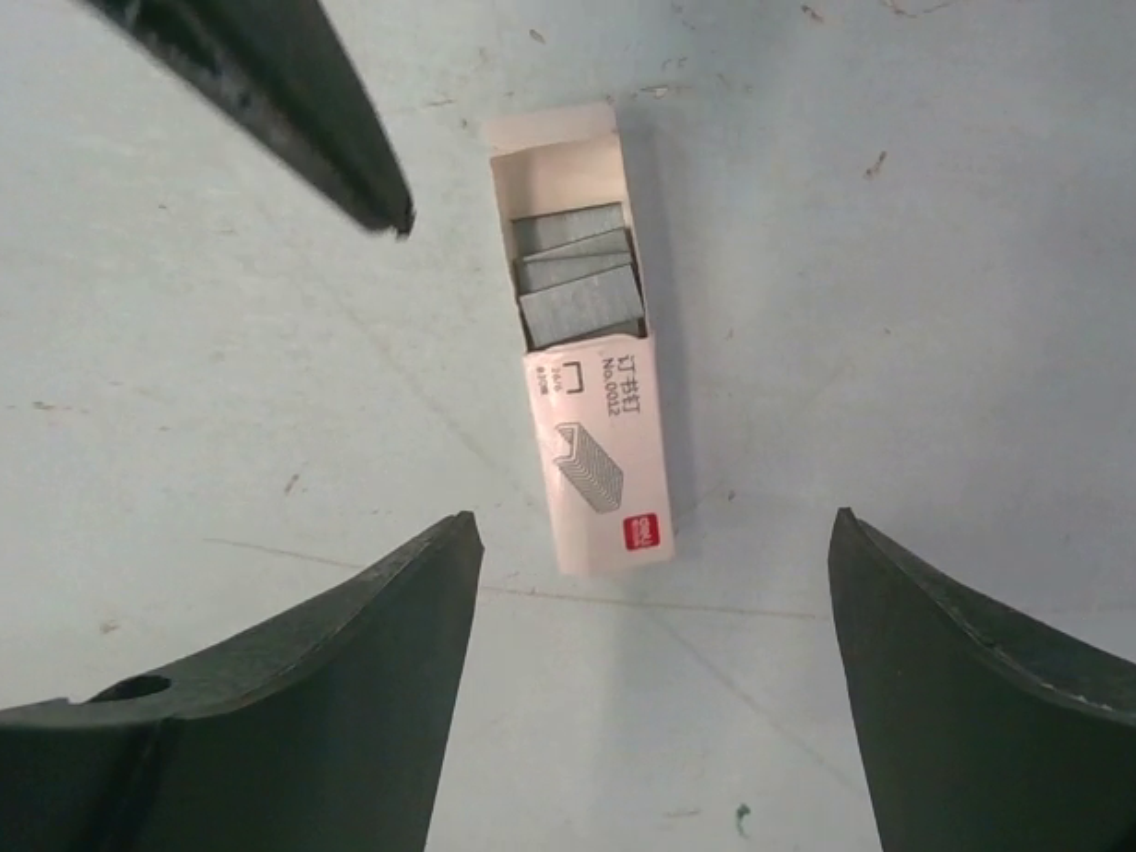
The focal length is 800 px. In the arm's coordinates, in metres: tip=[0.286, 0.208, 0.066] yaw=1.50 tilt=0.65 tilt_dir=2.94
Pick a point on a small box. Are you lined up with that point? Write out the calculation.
Small box: pixel (563, 194)
Where the gripper would land if lowered straight down: (636, 475)
Gap right in the picture ~ -0.015 m
Gap up in the picture ~ 0.063 m
Picture right, in the arm's axes = (cos(yaw), sin(yaw)) = (cos(1.50), sin(1.50)) = (0.071, 0.997)
Picture up, in the arm's axes = (-sin(yaw), cos(yaw)) = (-0.997, 0.071)
Move = gap right * picture right + gap up * picture up = -0.015 * (0.071, 0.997) + 0.063 * (-0.997, 0.071) = (-0.064, -0.010) m
New position = tip + move = (0.286, 0.208) + (-0.064, -0.010) = (0.222, 0.198) m
Length of the move = sqrt((-0.064)**2 + (-0.010)**2) = 0.065 m
Lined up (within 0.02 m)? 0.065 >= 0.02, so no
